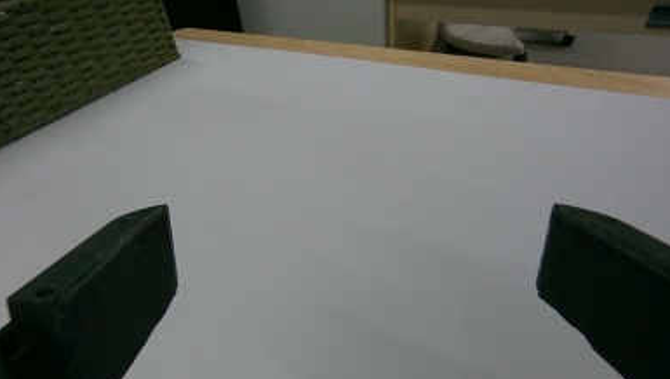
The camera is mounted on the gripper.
- camera-to-spot at (202, 53) minus camera-to-spot at (270, 70)?
- Approximately 73 millimeters.
- What distance is the spot at (404, 258) from the camera at?
- Approximately 230 millimeters.
- please estimate depth for the spot at (643, 134)
- Approximately 301 millimeters.
- How far back from the lens is the spot at (481, 39)?
- Approximately 1735 millimeters.
- What distance is the spot at (9, 266) from the camera at?
- Approximately 251 millimeters.
- How far from the camera would you say the spot at (536, 179) is?
- Approximately 272 millimeters.
